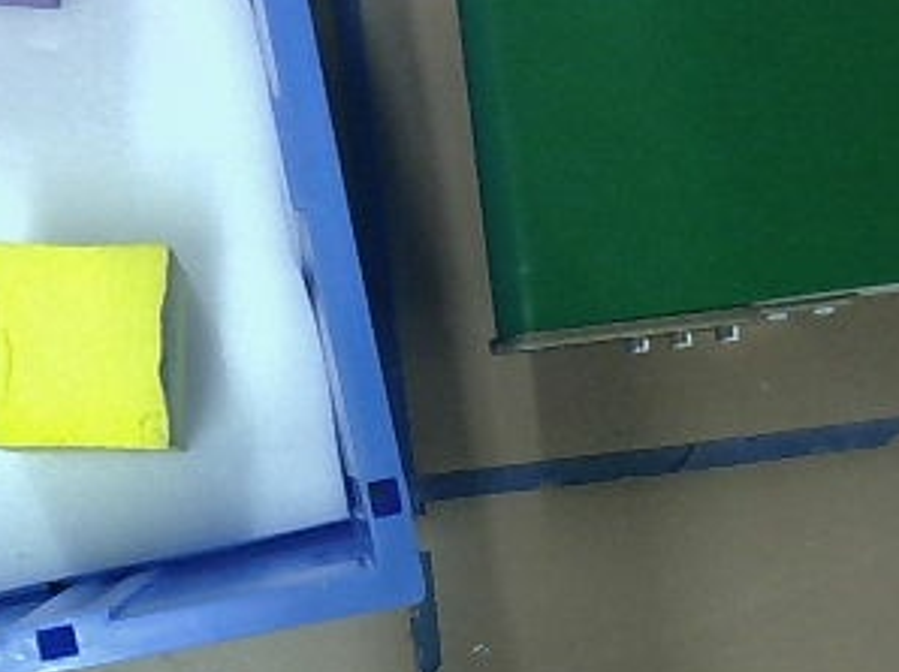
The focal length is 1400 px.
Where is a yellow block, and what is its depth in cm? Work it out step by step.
Position in the image: (73, 311)
Edge pixels: (73, 248), (73, 447)
Size in pixels = 447 - 248 = 199 px
Physical size ≈ 6.2 cm
Distance from the camera = focal length · physical size / size in pixels = 1400 · 6.2 / 199 = 43.6 cm
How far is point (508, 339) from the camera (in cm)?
44.3
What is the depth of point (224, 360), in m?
0.499
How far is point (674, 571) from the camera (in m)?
0.517
